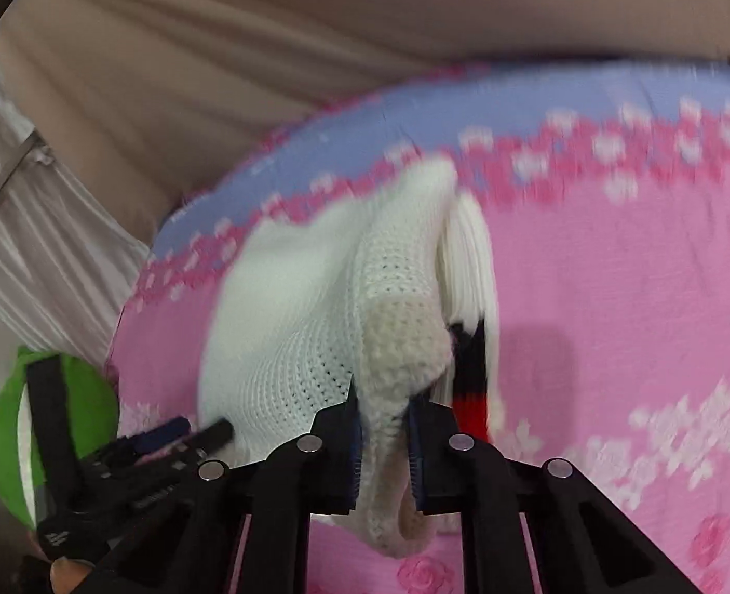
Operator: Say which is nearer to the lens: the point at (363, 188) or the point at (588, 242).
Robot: the point at (588, 242)
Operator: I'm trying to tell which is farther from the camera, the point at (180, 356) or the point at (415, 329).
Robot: the point at (180, 356)
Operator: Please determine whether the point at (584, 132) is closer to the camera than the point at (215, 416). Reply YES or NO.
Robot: NO
